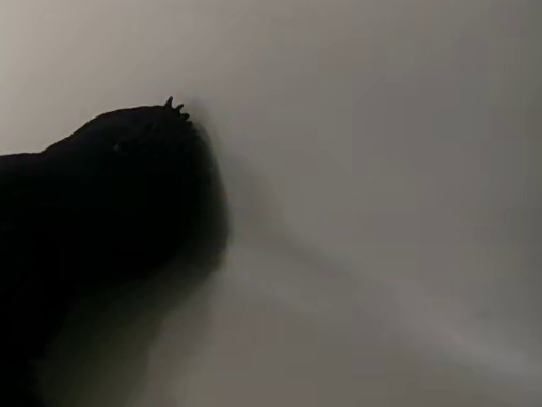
**Camera distance of point (186,57)? (in cm) Just the number.**
12.3

**What distance is point (453,161) from the camera at? (in cm) Just the number.**
10.6

**Measure point (474,62) to point (451,270), straight line. (in cm) Just the number.**
3.3

